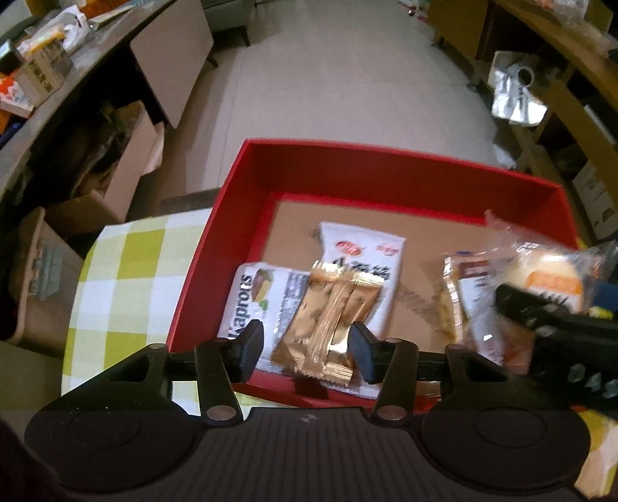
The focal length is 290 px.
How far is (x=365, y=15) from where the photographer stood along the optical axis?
1110 mm

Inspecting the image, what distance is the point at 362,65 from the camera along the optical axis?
834 millimetres

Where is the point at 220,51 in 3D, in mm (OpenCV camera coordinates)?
(-397, -944, 1009)

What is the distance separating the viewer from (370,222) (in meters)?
0.250

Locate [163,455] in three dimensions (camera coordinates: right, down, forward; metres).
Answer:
(-0.029, 0.039, 0.042)

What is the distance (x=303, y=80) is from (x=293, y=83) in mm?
35

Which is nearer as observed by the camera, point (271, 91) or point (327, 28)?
point (271, 91)

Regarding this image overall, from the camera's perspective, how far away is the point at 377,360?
0.325 ft

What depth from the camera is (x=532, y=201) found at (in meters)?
0.197

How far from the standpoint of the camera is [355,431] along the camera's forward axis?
0.176 ft

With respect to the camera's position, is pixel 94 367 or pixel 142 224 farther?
pixel 142 224

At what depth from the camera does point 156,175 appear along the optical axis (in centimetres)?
68.1

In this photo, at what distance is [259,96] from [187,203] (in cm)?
65.6

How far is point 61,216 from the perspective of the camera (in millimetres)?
382

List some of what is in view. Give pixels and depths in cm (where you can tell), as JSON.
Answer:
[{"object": "red box", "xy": [386, 170], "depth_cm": 21.9}, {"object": "brown-and-white packet", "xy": [471, 286], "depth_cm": 17.9}, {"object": "white noodle-snack pouch", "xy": [363, 251], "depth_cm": 22.2}, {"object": "gold foil packet", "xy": [332, 317]}]

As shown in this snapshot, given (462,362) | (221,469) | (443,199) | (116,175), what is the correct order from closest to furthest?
(221,469) → (462,362) → (443,199) → (116,175)

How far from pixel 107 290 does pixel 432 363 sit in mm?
300
